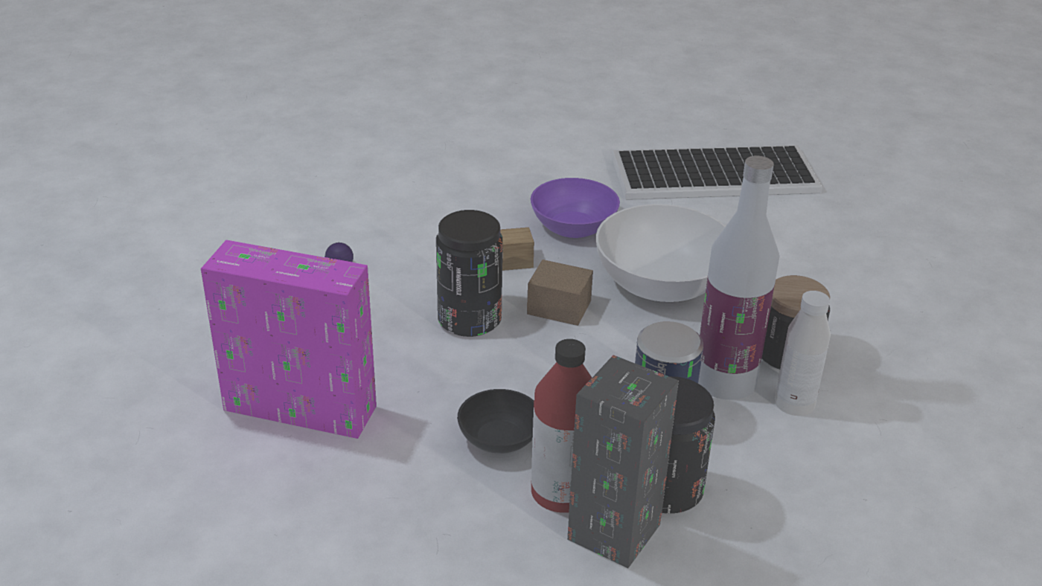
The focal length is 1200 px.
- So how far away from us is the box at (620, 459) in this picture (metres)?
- Roughly 1.14m.
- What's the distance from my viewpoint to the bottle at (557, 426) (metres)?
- The camera is 1.21m from the bottle at (557, 426).
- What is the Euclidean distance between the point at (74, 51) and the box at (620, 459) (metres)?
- That's roughly 1.50m.
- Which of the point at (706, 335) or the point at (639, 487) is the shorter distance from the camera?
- The point at (639, 487) sits closer.
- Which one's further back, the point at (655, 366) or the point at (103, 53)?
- The point at (103, 53) is deeper.
